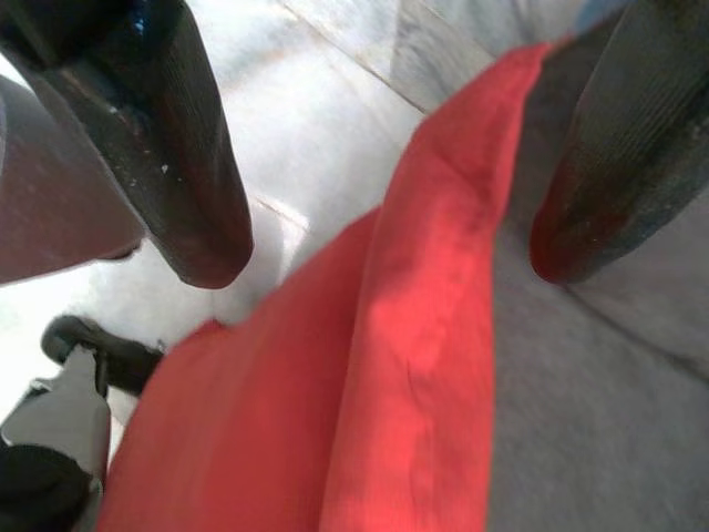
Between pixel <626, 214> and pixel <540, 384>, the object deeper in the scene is pixel <540, 384>.
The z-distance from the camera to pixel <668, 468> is 12.7 in.
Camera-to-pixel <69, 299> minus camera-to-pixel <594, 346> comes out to 10.6 in.
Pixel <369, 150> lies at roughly 26.9 in from the camera.
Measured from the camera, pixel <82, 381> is 19.4 in away.
